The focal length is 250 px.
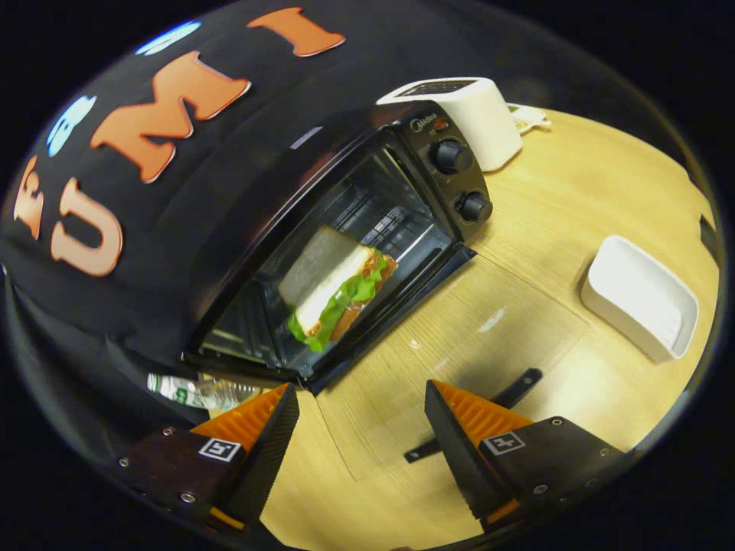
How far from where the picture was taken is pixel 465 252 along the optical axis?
0.26 meters

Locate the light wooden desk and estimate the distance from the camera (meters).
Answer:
[547,229], 0.241 meters

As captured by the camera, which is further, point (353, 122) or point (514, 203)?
point (514, 203)

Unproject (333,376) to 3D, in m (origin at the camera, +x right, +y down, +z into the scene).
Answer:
(-0.038, 0.131, 0.263)

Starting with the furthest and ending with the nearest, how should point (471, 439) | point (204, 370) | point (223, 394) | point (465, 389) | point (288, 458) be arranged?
1. point (223, 394)
2. point (288, 458)
3. point (465, 389)
4. point (204, 370)
5. point (471, 439)

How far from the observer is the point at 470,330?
239 millimetres

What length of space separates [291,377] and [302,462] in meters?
0.16

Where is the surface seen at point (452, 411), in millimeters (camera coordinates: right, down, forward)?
(43, 76, 102)

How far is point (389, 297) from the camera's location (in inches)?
10.75

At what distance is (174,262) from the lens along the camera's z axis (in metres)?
0.55

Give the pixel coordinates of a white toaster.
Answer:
[471,115]

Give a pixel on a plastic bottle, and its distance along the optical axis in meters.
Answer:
(203, 390), 0.274 meters

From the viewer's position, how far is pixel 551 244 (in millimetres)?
230

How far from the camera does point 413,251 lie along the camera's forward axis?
28.6 centimetres

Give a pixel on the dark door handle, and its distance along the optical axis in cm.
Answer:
(520, 388), 17.4 cm

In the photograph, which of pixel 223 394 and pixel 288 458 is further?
pixel 223 394

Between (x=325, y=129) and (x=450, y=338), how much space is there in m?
0.30

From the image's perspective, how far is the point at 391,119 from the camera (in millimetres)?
149

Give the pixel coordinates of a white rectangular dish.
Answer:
[639,298]

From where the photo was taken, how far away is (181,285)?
597mm

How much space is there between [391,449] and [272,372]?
0.16 metres

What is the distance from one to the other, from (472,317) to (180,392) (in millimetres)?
461
